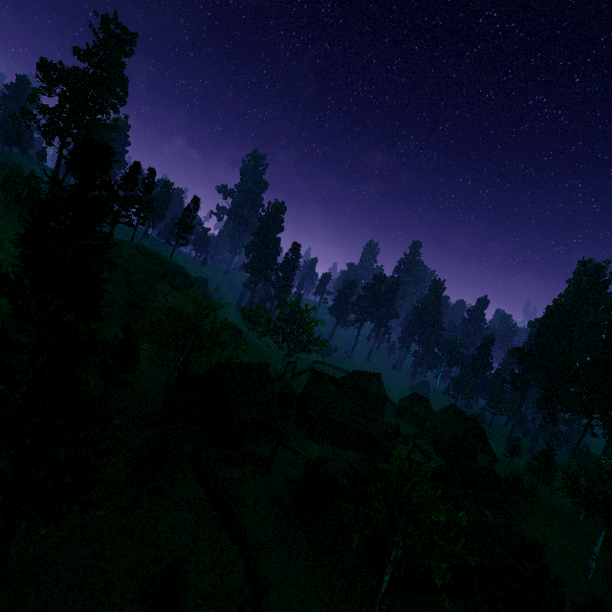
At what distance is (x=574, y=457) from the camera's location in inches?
2692

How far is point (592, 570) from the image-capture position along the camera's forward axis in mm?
33688

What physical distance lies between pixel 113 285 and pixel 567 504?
84182 mm

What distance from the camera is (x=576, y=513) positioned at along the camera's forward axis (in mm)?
48406

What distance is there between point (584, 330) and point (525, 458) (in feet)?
123

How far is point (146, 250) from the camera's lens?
64.3m

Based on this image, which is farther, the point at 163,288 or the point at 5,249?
the point at 163,288

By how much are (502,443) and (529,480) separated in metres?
18.0

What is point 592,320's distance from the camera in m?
78.6

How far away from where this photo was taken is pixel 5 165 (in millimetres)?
76312

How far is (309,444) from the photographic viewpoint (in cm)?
4044

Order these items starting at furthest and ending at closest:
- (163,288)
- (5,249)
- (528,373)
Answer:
1. (528,373)
2. (163,288)
3. (5,249)

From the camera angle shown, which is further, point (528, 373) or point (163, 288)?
point (528, 373)

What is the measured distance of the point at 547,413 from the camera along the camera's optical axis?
7031 centimetres

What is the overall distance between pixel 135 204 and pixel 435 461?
76240 millimetres

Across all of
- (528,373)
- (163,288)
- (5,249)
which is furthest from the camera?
(528,373)

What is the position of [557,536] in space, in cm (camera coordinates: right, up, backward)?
(3358, -3078, -4078)

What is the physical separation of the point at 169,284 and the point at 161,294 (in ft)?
10.5

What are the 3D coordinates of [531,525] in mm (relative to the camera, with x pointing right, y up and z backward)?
(30127, -29360, -40938)

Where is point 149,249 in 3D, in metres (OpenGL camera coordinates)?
(-34.78, 12.66, -68.06)

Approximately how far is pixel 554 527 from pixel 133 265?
80.1 meters

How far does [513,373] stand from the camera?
248 feet
